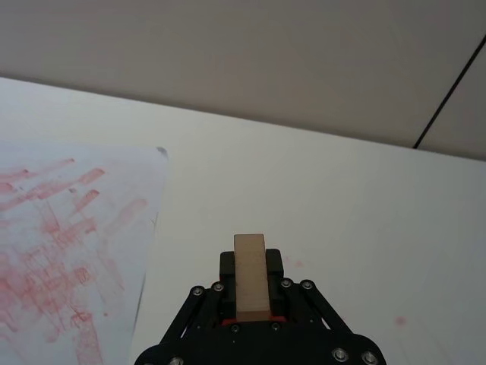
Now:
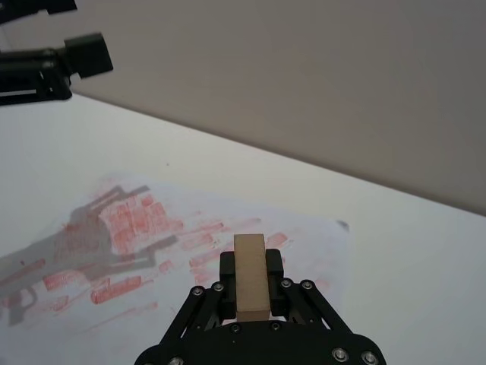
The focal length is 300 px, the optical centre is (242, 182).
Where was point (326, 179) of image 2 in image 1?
[149, 111]
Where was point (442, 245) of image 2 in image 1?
[250, 153]
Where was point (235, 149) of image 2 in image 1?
[47, 91]
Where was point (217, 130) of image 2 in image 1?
[23, 72]
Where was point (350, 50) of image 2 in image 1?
out of view
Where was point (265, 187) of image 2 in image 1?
[82, 125]
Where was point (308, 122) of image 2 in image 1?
[119, 52]
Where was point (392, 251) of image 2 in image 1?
[207, 165]
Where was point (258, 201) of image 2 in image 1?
[73, 140]
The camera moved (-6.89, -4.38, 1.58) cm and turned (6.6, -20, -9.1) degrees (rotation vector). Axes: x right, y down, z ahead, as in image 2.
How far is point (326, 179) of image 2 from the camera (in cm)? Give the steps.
Same point in image 1: (149, 111)
Lens distortion: small
With the camera's turn undone = (149, 111) rotated by (-6.6, 20, 9.1) degrees = (266, 144)
Disparity in x = 266 − 326 = -60 px
Pixels from centre = 266 − 242 = 24 px
Depth = (focal length × move right − pixels from centre × move ahead) / disparity = (300 × (-6.89) − 24 × 1.58) / (-60) = (-2067 − 37.92) / (-60) = -2104.92 / (-60) = 35.1 cm
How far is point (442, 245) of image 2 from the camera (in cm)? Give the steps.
Same point in image 1: (250, 153)
Lens distortion: small
With the camera's turn undone = (250, 153) rotated by (-6.6, 20, 9.1) degrees = (362, 198)
Disparity in x = 362 − 442 = -80 px
Pixels from centre = 362 − 242 = 120 px
Depth = (focal length × move right − pixels from centre × move ahead) / disparity = (300 × (-6.89) − 120 × 1.58) / (-80) = (-2067 − 189.6) / (-80) = -2256.6 / (-80) = 28.2 cm
